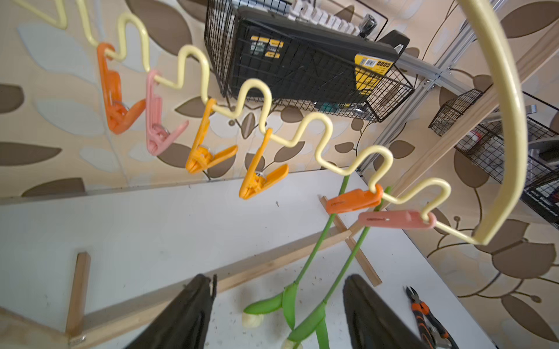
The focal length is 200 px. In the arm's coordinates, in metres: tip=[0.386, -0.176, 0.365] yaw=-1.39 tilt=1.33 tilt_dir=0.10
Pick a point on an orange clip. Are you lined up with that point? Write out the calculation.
Orange clip: pixel (354, 200)
Where the gripper would land if lowered straight down: below the image
Offset right in the image ≈ 0.075 m
Offset up in the image ≈ 0.079 m
Image right, in the arm's axes = (cos(yaw), sin(yaw)) = (cos(-1.39), sin(-1.39)) = (0.180, -0.984)
Image up, in the arm's axes = (-sin(yaw), cos(yaw)) = (0.984, 0.180)
Move = offset right · image right + offset up · image up = 0.075 · (0.180, -0.984) + 0.079 · (0.984, 0.180) = (0.091, -0.060) m
New position = tip + move = (0.386, -0.176) + (0.091, -0.060) = (0.477, -0.236) m
Distance to move = √(0.091² + (-0.060)²) = 0.109 m
Lined up (within 0.02 m)? 0.109 ≥ 0.02, so no
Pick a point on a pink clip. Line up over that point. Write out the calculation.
Pink clip: pixel (393, 219)
Where the gripper would land if lowered straight down: below the image
Offset right in the image ≈ 0.118 m
Offset up in the image ≈ 0.073 m
Image right, in the arm's axes = (cos(yaw), sin(yaw)) = (cos(-1.39), sin(-1.39)) = (0.180, -0.984)
Image up, in the arm's axes = (-sin(yaw), cos(yaw)) = (0.984, 0.180)
Move = offset right · image right + offset up · image up = 0.118 · (0.180, -0.984) + 0.073 · (0.984, 0.180) = (0.093, -0.103) m
New position = tip + move = (0.386, -0.176) + (0.093, -0.103) = (0.479, -0.279) m
Distance to move = √(0.093² + (-0.103)²) = 0.139 m
Already lined up (within 0.02 m)? 0.139 ≥ 0.02, so no
